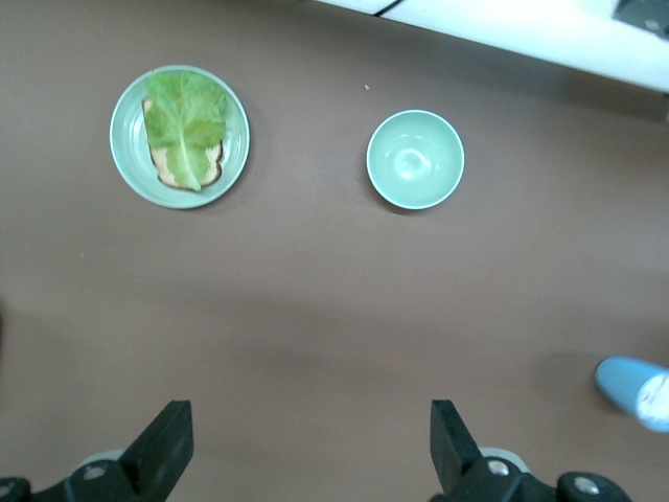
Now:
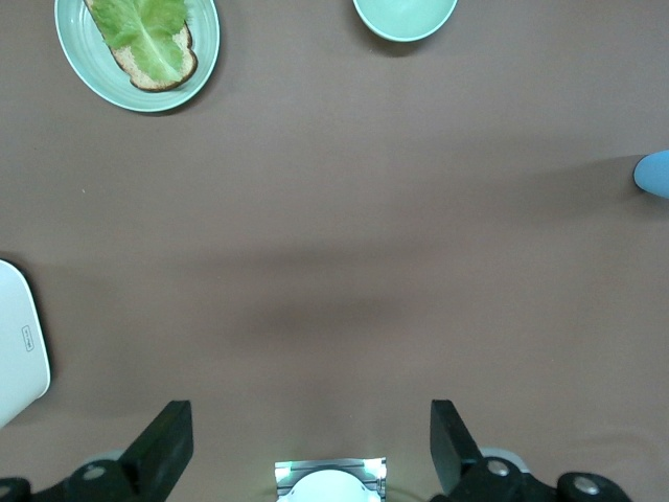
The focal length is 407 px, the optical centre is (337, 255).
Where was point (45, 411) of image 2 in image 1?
out of view
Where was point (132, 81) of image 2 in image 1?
[159, 175]
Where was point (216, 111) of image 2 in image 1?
[225, 218]
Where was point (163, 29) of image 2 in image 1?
[199, 143]
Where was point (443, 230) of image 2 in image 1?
[405, 378]
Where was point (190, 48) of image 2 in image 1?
[218, 162]
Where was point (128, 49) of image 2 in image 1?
[164, 151]
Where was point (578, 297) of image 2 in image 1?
hidden
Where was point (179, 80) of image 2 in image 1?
[197, 187]
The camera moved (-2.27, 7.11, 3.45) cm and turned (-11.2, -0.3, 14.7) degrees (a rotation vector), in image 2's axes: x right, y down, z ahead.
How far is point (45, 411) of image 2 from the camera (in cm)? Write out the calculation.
In image 1: out of view, so can't triangulate
Depth ≈ 65.5 cm
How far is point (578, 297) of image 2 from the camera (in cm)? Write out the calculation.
In image 1: hidden, so can't triangulate
Depth ≈ 65.4 cm
